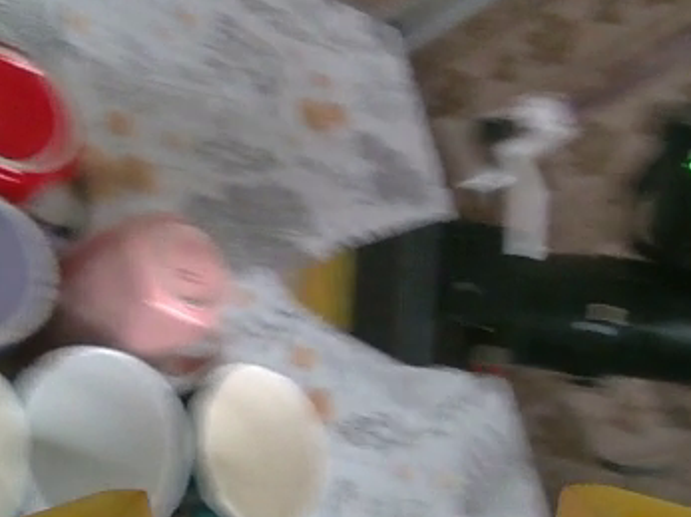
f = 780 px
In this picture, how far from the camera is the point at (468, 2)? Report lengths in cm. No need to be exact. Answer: 95 centimetres
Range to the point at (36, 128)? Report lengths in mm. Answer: 384 millimetres
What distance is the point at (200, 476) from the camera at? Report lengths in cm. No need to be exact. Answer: 35 centimetres
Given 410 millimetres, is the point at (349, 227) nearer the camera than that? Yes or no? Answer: No
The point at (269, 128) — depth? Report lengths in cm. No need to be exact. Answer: 68 centimetres
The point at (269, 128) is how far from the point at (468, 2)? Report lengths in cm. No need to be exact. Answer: 40 centimetres
